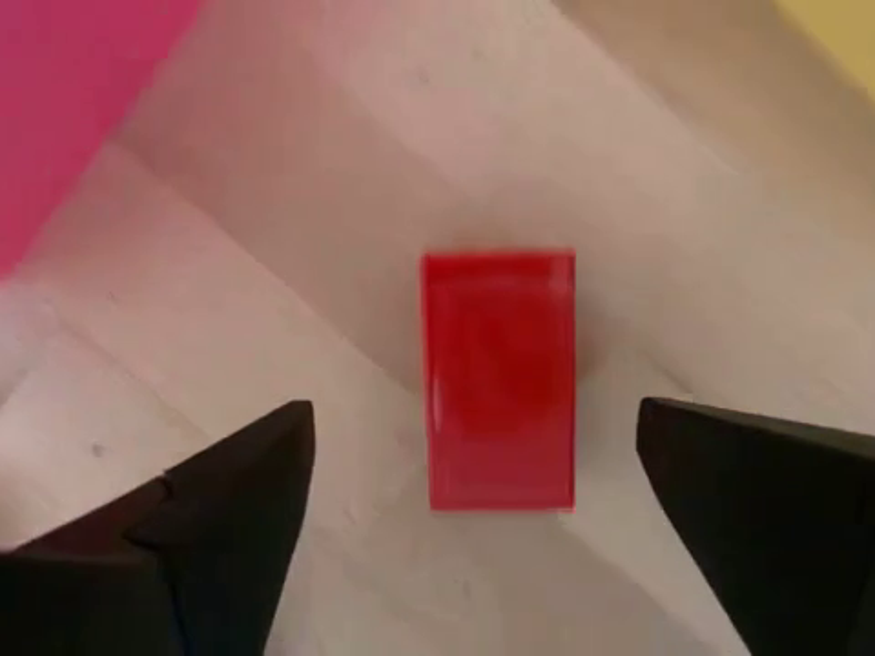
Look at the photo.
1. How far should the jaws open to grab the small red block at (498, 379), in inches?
About 1.3 in
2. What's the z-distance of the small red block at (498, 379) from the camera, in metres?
About 0.135 m
